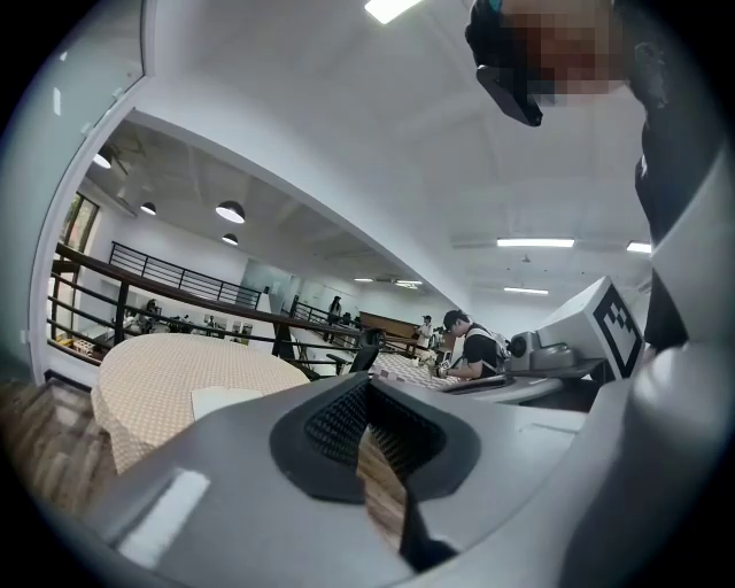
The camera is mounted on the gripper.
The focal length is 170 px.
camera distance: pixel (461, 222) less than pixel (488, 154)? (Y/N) N
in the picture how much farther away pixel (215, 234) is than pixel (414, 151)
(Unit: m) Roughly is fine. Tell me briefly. by 2.8 m
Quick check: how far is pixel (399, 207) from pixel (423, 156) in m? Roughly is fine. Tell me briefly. Straight line: 0.9 m.
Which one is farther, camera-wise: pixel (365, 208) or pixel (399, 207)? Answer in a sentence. Pixel (399, 207) is the more distant one.
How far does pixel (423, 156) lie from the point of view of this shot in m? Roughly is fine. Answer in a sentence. It's roughly 2.3 m from the lens.
